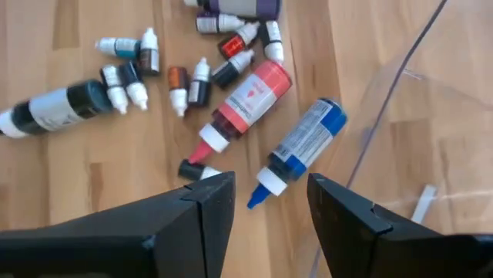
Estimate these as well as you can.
Edge to edge, the blue-labelled bottle @ (303, 150) spans 1.3 inches.
Going straight from the red-labelled bottle @ (246, 103) to the tiny bottles @ (178, 79) covers 3.0 inches.
The maximum extent of the blue-labelled bottle @ (303, 150) is roughly 4.8 inches.
